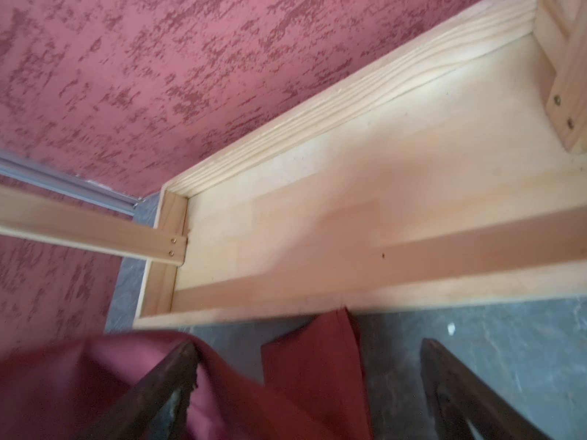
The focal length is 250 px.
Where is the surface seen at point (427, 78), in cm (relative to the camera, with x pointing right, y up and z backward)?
(14.9, 14.6, -26.3)

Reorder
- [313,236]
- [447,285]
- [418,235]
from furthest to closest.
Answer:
[313,236] → [418,235] → [447,285]

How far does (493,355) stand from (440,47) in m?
0.261

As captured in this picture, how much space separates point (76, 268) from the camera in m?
0.602

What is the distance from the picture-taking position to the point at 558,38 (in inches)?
7.29

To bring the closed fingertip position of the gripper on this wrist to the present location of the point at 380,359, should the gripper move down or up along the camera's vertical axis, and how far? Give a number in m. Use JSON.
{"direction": "down", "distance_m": 0.071}

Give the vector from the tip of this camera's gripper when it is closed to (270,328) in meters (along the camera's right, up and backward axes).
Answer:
(-0.032, -0.075, -0.211)

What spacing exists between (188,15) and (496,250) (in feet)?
1.201

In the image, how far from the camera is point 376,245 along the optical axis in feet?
0.832

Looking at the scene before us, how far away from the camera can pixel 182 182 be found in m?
0.450

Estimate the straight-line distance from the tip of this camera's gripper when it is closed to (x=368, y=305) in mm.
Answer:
116

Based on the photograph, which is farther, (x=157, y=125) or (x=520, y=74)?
(x=157, y=125)

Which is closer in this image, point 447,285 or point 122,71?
point 447,285

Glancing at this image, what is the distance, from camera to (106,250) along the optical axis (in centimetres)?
36.5

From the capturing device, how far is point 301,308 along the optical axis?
230mm

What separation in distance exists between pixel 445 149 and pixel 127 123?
480 millimetres

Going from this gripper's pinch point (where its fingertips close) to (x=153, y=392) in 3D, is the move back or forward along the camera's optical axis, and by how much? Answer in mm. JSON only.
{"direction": "back", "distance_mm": 23}

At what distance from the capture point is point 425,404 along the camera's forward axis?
197 millimetres

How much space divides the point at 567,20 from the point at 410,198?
0.166m

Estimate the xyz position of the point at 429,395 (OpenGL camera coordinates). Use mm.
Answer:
(49, -59, -88)

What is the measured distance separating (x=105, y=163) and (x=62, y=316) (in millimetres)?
328

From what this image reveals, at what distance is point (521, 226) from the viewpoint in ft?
0.617

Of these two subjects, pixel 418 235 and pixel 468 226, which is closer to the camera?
pixel 468 226

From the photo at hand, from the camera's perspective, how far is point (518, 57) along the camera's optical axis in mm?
222

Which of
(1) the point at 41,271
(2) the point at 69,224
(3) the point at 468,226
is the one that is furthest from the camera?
(1) the point at 41,271

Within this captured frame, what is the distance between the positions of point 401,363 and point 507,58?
28.8 centimetres

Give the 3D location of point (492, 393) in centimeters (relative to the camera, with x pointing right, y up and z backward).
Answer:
(5.6, -4.5, -6.7)
